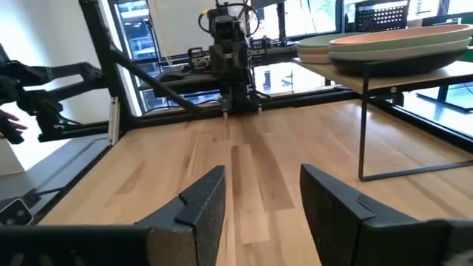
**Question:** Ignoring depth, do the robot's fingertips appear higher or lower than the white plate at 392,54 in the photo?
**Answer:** The robot's fingertips are lower in the photo.

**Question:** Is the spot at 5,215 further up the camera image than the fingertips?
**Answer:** No.

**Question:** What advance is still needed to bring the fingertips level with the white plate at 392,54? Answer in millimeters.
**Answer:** 247 millimeters more.

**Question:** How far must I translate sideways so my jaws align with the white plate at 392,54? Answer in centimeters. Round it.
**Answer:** 19 centimeters right or so.

